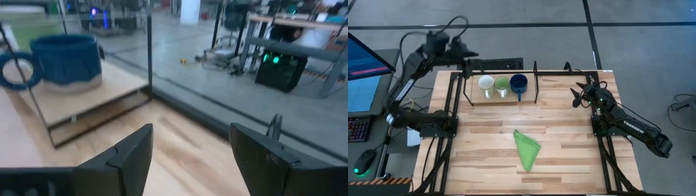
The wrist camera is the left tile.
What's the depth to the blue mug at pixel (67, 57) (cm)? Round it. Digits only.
29
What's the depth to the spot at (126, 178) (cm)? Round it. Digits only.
6
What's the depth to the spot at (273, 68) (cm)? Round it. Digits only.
241
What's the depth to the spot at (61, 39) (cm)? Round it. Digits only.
34
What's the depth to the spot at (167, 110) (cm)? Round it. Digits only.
37
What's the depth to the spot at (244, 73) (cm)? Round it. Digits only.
288
